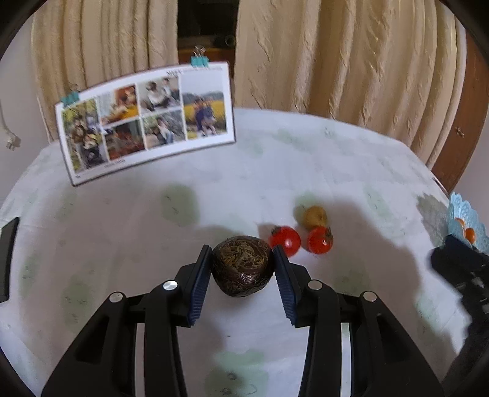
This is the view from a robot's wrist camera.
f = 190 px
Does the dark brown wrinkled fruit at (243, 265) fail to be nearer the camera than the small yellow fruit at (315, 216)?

no

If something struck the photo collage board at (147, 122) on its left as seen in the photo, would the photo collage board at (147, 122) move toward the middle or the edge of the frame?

the middle

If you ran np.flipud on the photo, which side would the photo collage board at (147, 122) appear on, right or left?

left

